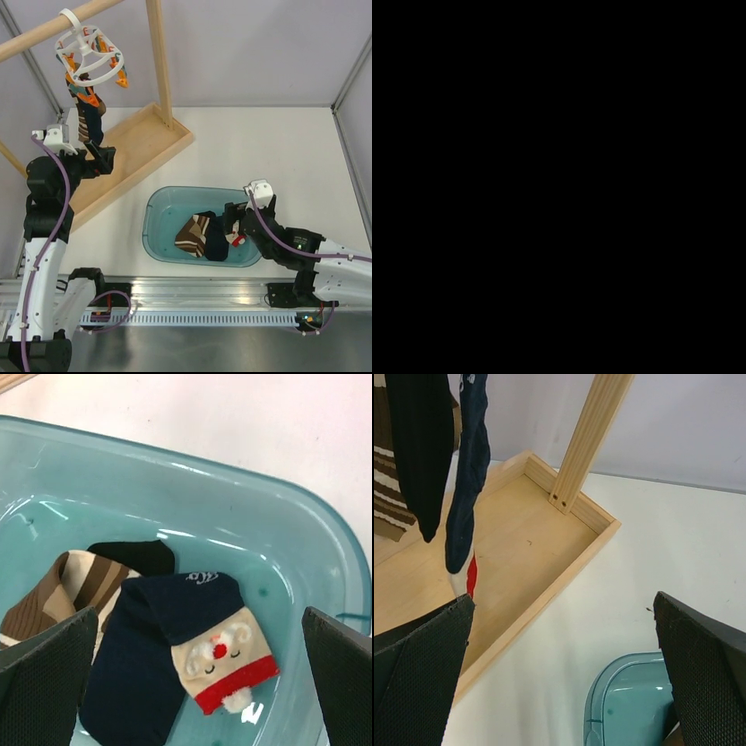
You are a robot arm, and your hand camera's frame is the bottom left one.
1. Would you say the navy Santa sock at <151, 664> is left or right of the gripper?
left
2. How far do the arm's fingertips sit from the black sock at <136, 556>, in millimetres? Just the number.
166
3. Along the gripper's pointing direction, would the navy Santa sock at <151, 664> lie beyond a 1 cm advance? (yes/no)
Yes.
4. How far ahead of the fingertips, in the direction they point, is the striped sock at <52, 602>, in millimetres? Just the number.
73
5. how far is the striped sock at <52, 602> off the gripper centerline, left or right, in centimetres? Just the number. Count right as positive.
-11.3
